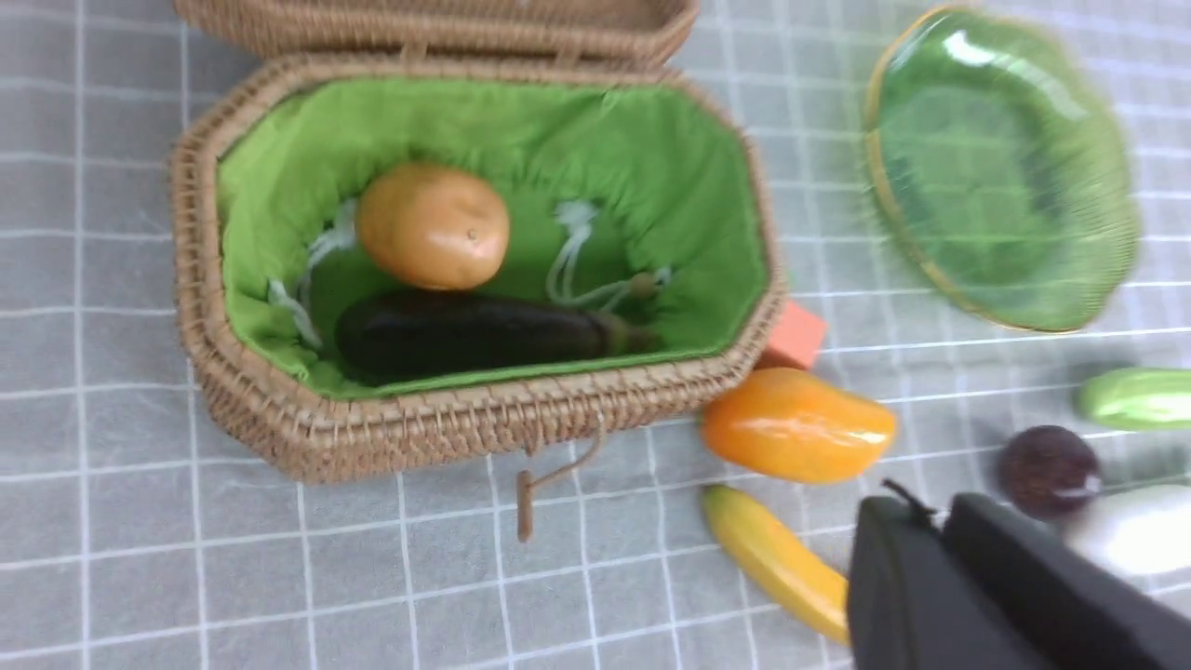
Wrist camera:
| the plate near (994, 140) width (real) (inches) | 9.4 |
| Euclidean distance the plate near (994, 140) to the banana near (775, 559) (inches) | 15.3 |
| the banana near (775, 559) or the plate near (994, 140) farther away | plate |
| camera depth of the basket near (328, 440) (inches) | 13.0 |
